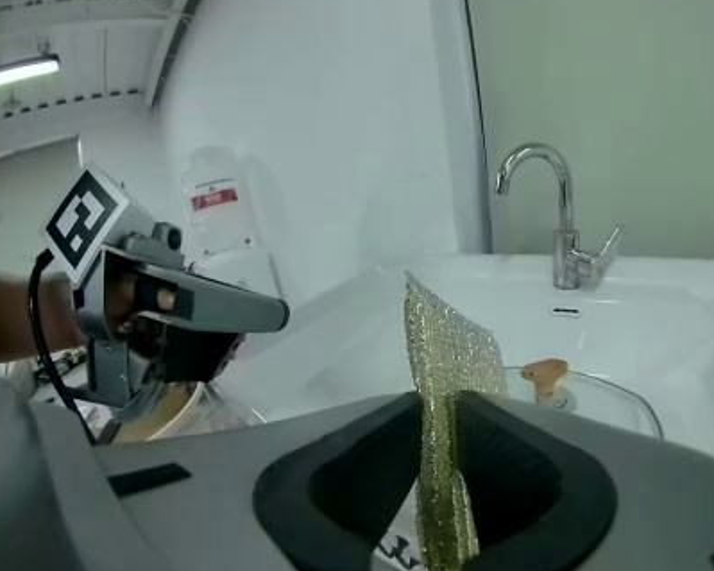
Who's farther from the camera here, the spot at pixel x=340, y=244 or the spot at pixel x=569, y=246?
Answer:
the spot at pixel x=340, y=244
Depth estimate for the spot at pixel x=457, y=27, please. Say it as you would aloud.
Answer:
fifty centimetres
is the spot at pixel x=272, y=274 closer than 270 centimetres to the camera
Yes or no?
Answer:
yes
